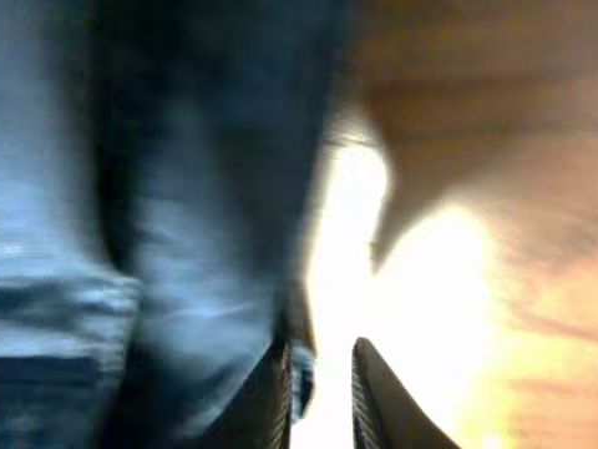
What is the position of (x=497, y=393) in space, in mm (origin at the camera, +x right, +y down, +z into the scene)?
(59, 50, 117)

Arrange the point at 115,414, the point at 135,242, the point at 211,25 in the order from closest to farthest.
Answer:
the point at 211,25
the point at 135,242
the point at 115,414

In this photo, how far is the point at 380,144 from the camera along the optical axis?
76 millimetres

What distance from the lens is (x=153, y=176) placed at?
8.5 cm

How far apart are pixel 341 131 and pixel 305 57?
15 mm

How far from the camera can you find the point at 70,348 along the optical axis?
4.74 inches

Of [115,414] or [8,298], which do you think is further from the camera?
[115,414]

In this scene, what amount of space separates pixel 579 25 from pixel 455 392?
101mm

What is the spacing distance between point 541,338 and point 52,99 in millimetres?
123

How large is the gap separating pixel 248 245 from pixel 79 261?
4.4 cm

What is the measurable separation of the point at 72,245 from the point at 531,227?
0.105 meters

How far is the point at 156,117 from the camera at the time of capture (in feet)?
0.254

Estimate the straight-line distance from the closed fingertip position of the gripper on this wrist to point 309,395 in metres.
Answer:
0.039

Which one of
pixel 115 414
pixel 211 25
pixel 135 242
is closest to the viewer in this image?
pixel 211 25

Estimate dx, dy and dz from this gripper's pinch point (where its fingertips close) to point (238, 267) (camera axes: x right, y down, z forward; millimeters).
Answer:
(-19, -24, 1)

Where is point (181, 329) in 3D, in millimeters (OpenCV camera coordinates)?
(-31, 28, 110)

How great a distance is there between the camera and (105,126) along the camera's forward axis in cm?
8.0

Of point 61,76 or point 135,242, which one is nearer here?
point 61,76

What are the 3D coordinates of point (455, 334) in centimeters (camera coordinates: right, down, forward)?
(4.1, 2.9, 10.5)

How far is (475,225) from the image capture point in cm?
8.4

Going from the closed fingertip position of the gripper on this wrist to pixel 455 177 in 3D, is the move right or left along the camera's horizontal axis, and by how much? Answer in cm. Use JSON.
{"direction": "right", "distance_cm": 2.6}

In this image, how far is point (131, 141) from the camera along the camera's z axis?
8.1cm

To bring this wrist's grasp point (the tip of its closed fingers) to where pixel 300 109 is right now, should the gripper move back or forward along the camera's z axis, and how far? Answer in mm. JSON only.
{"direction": "back", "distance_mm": 22}

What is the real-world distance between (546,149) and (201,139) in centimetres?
6.5

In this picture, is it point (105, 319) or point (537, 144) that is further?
point (105, 319)

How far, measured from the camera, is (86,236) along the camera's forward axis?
98 millimetres

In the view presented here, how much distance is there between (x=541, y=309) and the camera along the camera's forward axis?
0.311ft
